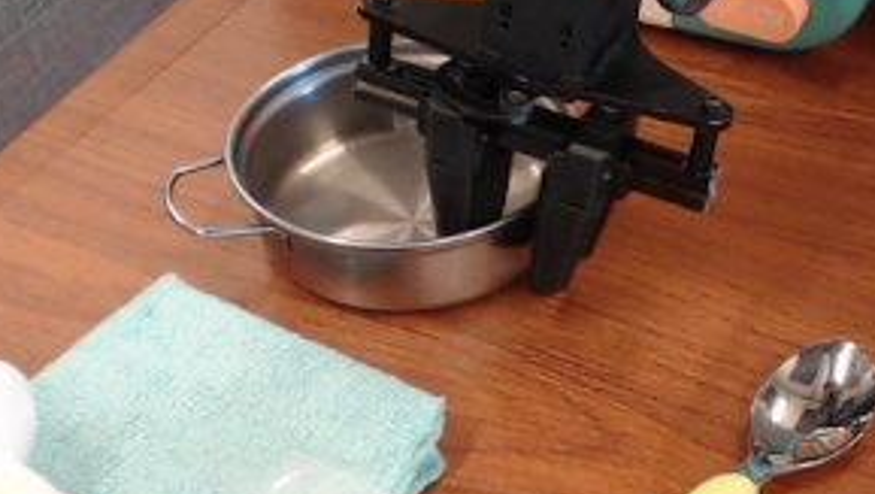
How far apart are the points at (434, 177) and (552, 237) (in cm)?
3.6
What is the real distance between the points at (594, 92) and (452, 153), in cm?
4.5
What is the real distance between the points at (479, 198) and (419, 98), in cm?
3.4
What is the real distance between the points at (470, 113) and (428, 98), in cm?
1.2
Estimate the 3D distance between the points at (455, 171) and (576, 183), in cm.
3.5
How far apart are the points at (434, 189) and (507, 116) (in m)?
0.029
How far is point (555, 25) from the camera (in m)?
0.457
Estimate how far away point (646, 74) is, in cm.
47.7
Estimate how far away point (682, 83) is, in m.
0.477
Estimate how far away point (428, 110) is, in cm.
48.1
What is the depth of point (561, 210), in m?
0.487
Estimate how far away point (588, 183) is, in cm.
47.8
